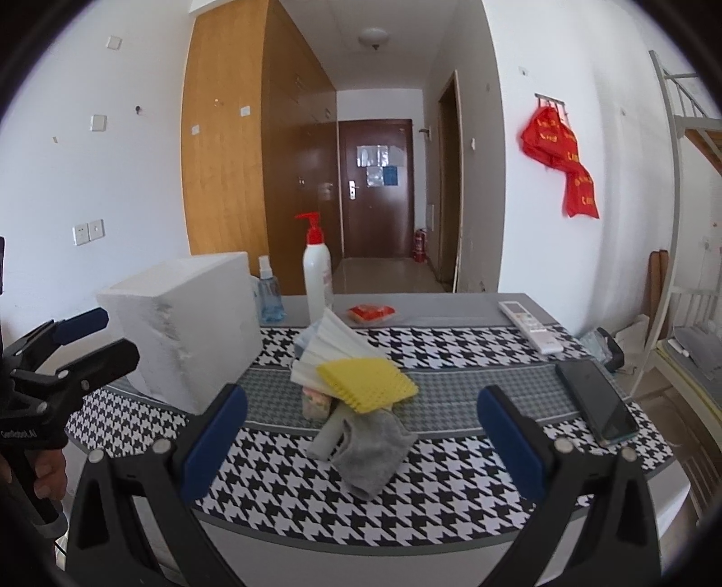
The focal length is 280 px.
Which of the two, the small blue spray bottle seen at (x=268, y=294) or the grey sock seen at (x=372, y=451), is further from the camera?
Answer: the small blue spray bottle
distance camera the houndstooth cloth seen at (x=451, y=496)
Use cm.
Answer: 18.9 centimeters
How far back is point (x=529, y=294) relative to the red packet seen at (x=372, y=312), as seen by the camera in cm?
Answer: 85.9 centimeters
